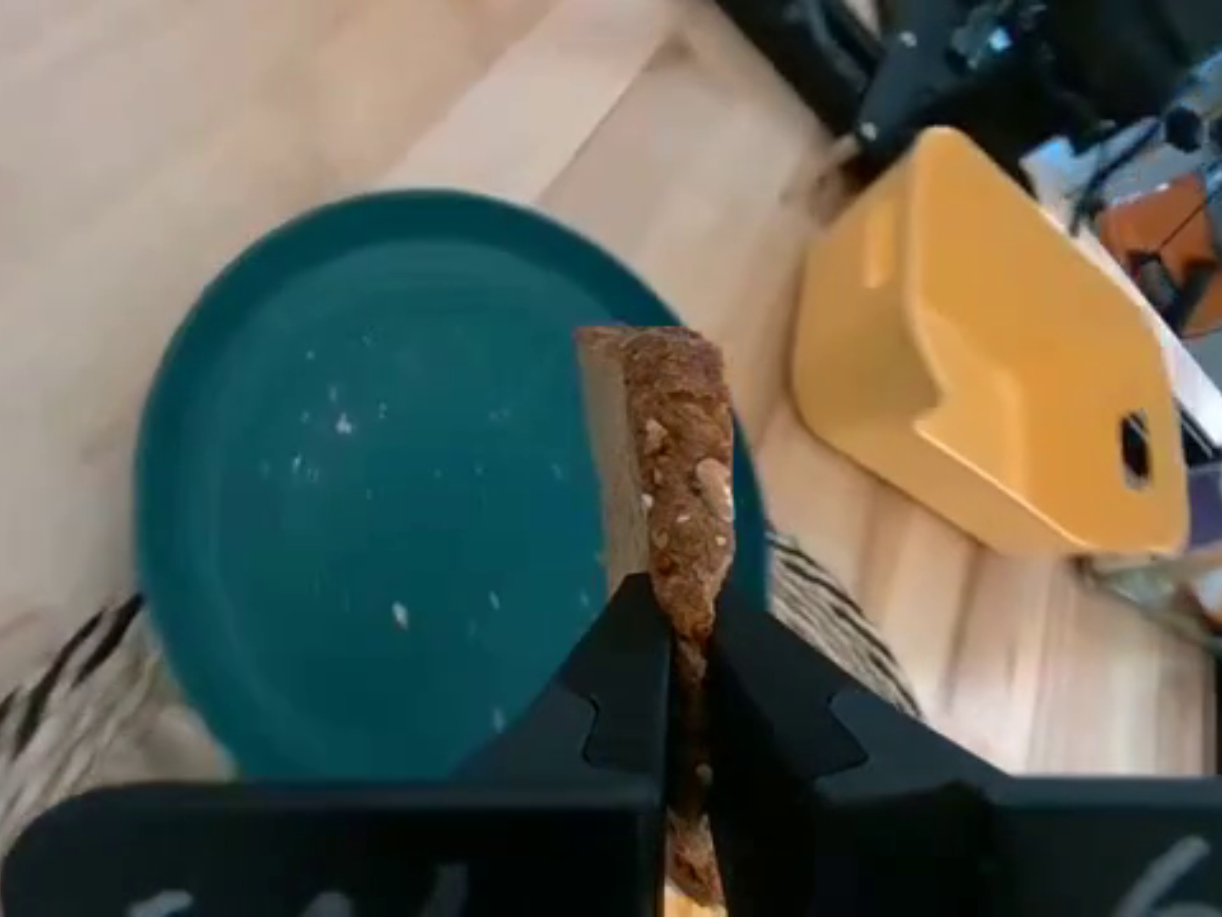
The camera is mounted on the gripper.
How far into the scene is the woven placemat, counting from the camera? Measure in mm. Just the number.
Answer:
186
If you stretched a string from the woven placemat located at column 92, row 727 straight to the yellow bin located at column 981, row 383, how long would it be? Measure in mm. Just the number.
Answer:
430
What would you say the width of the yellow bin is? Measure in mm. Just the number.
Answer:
213
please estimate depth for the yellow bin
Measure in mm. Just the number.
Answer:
452
